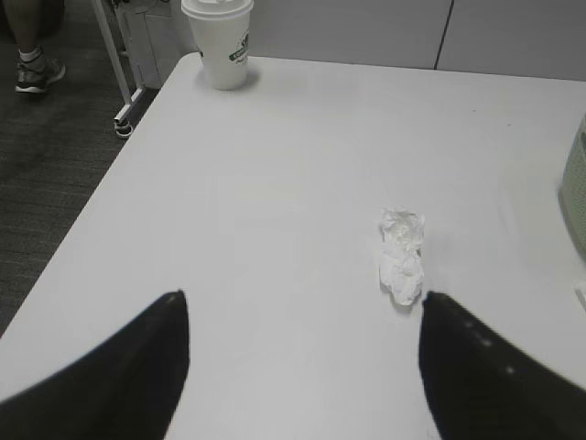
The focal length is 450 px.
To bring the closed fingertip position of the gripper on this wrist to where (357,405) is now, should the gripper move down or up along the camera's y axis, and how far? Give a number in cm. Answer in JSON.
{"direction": "down", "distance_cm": 11.3}

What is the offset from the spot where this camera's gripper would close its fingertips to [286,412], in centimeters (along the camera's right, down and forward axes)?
(-0.7, 11.7, 20.3)

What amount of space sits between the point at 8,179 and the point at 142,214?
1.069 metres

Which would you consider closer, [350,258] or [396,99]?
[350,258]

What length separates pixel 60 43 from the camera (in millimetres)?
1795

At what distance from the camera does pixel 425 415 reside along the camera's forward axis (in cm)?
32.3

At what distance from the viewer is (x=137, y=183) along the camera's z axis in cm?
48.2

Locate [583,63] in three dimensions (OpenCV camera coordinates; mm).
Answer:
(393, -191, 614)

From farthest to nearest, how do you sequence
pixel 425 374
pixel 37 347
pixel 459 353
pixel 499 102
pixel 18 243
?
pixel 18 243
pixel 499 102
pixel 37 347
pixel 425 374
pixel 459 353

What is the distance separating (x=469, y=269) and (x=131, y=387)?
0.375m

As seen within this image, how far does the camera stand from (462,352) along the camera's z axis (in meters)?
0.092

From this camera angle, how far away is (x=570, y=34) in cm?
58.9

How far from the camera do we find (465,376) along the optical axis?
9.1 centimetres

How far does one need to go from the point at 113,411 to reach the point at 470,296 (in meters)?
0.365

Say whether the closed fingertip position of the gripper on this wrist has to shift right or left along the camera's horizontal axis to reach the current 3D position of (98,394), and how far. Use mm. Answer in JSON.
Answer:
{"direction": "left", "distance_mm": 33}

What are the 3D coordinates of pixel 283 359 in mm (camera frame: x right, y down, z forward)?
(-7, 120, 350)

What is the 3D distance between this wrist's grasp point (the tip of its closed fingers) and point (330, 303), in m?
0.270

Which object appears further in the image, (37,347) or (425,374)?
(37,347)

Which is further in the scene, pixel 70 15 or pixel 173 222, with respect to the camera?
pixel 70 15

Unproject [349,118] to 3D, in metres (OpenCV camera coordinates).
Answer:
(0.070, -0.108, 0.563)

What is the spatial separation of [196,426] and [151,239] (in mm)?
179

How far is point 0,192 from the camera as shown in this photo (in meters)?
1.257

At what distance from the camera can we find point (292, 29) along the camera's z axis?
0.633 metres

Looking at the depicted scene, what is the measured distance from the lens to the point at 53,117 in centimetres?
148.0

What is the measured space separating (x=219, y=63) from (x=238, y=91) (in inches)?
1.85

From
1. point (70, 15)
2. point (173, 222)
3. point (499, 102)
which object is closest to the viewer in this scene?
point (173, 222)

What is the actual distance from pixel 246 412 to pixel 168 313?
0.253 metres
